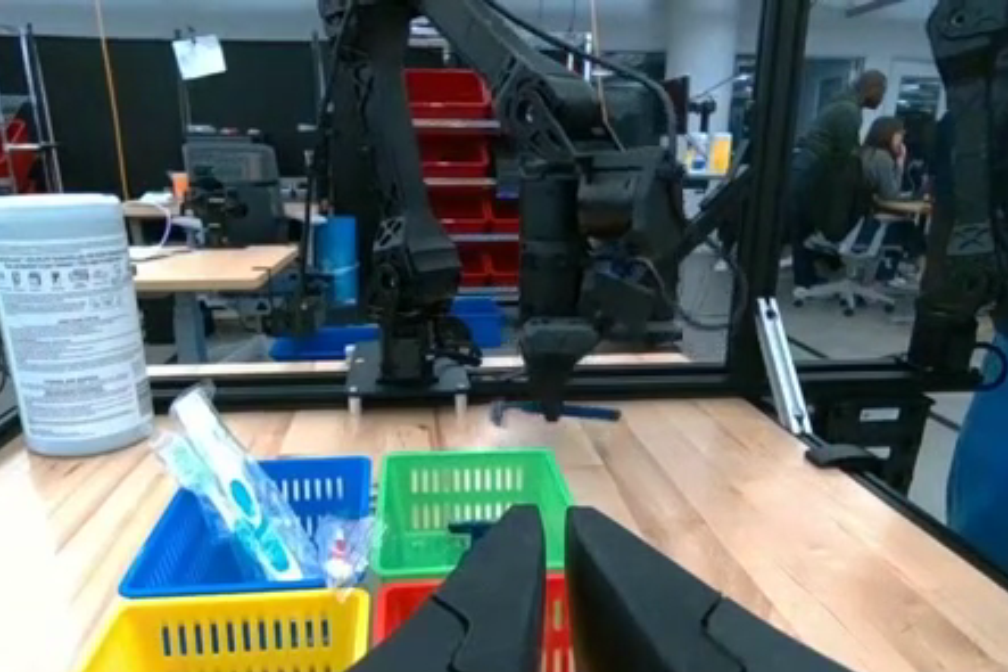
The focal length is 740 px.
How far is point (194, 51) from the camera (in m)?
3.75
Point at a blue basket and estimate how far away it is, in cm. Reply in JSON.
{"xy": [187, 566], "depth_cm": 38.9}
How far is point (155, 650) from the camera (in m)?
0.33
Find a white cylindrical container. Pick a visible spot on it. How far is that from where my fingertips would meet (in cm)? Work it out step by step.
Where the fingertips would meet: at (556, 547), depth ≈ 11.0 cm
White cylindrical container: at (55, 238), depth ≈ 57.3 cm
Ahead = object depth - fingertip depth = 57.3 - 11.0 = 46.3 cm
Right of the fingertips ≈ -34.9 cm
Down from the fingertips ≈ -16.0 cm
Total distance = sqrt(ahead^2 + right^2 + down^2) = sqrt(46.3^2 + (-34.9)^2 + (-16.0)^2) = 60.1 cm
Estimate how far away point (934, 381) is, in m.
0.80
